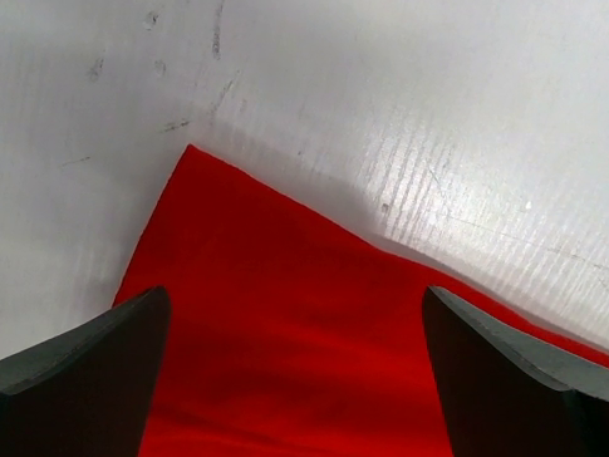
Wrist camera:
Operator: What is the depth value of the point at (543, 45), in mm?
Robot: Roughly 161 mm.
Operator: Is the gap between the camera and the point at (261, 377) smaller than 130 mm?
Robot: No.
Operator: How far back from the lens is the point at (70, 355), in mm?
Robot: Roughly 91 mm.
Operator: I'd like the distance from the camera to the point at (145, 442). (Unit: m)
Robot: Roughly 0.192 m.
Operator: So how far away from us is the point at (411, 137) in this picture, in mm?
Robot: Roughly 167 mm.
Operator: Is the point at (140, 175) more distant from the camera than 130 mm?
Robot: Yes.
